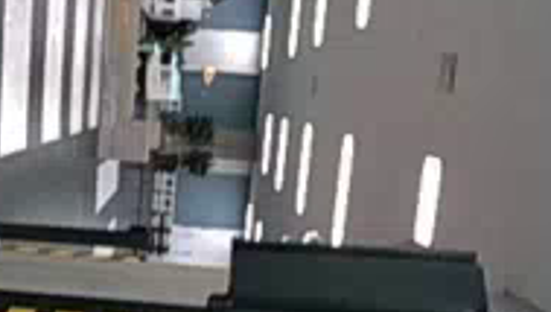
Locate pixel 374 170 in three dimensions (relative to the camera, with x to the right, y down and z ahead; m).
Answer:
(0.846, 0.137, 5.850)

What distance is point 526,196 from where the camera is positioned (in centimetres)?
342.1

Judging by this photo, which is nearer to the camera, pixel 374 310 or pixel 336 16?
pixel 374 310

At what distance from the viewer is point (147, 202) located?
1011.9 cm

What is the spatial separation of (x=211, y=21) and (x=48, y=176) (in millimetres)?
7184

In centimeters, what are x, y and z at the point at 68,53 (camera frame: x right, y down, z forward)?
(-156.2, -78.0, 463.2)

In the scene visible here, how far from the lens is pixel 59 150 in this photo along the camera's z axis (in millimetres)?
4666

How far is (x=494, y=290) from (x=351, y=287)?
199.7 cm

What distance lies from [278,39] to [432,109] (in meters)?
6.003

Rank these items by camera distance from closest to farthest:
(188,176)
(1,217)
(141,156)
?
(1,217) < (141,156) < (188,176)

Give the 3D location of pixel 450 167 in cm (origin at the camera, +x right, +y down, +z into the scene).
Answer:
(109.5, 8.3, 433.2)

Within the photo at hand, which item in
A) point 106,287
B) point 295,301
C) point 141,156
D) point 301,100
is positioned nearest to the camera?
point 295,301

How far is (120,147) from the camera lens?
717.2cm

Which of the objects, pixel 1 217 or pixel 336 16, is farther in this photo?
pixel 336 16

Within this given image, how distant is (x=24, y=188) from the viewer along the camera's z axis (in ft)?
12.164

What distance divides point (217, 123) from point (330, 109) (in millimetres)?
3745

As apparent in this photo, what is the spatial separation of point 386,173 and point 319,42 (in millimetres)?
3424

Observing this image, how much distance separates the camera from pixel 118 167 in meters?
8.315

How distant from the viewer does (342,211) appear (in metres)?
6.535

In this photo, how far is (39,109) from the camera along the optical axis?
3806 mm

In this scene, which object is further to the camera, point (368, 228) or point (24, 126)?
point (368, 228)

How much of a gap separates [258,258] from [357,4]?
549.2 centimetres

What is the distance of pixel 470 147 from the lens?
409.4cm
